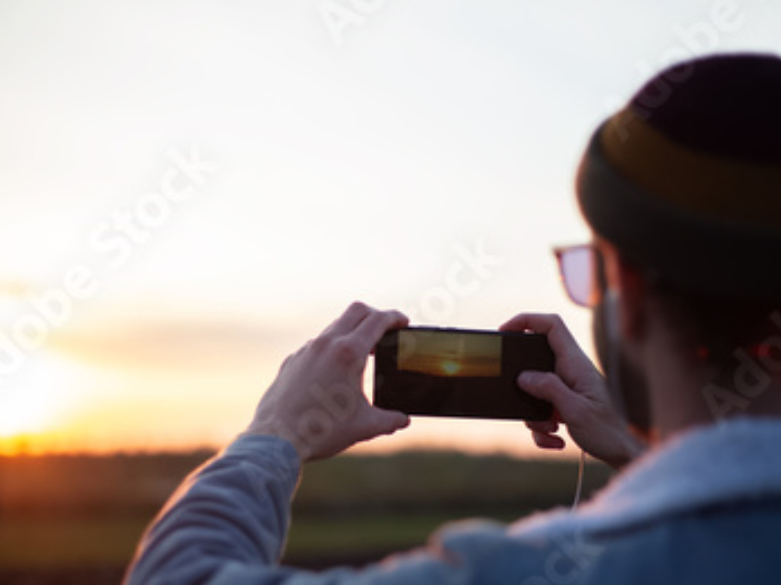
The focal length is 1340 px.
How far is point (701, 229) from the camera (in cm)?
81.3
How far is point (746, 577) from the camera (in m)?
0.78
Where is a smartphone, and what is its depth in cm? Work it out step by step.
Position in the image: (461, 373)
Edge pixels: (375, 370), (553, 368)
Size in the image = √((553 − 375)² + (370 − 368)²) = 178 px
True size ≈ 17.2 cm
Depth = focal length × true size ÷ size in the image = 1340 × 17.2 ÷ 178 = 129.5 cm
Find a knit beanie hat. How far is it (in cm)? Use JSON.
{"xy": [741, 182], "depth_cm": 81.4}
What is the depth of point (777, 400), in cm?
84.5
